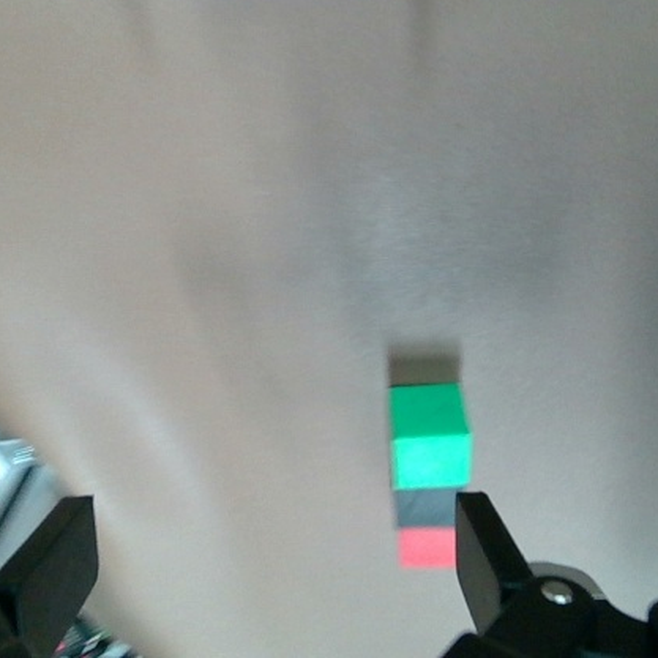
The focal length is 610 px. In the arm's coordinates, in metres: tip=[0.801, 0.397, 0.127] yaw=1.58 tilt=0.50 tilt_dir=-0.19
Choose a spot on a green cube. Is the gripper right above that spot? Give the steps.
Green cube: at (433, 445)
Going straight down, the gripper lands at: (318, 256)
Offset right in the picture: about 0.055 m
Offset up in the picture: about -0.080 m
Picture right, in the arm's axes = (cos(yaw), sin(yaw)) = (cos(1.58), sin(1.58)) = (-0.009, 1.000)
Picture up, in the arm's axes = (-sin(yaw), cos(yaw)) = (-1.000, -0.009)
Move = offset right * picture right + offset up * picture up = 0.055 * (-0.009, 1.000) + (-0.080) * (-1.000, -0.009) = (0.080, 0.056) m
Target = tip + move = (0.801, 0.397) + (0.080, 0.056) = (0.881, 0.453) m
Distance to move = sqrt(0.080^2 + 0.056^2) = 0.098 m
Lined up (within 0.02 m)? 0.098 >= 0.02, so no
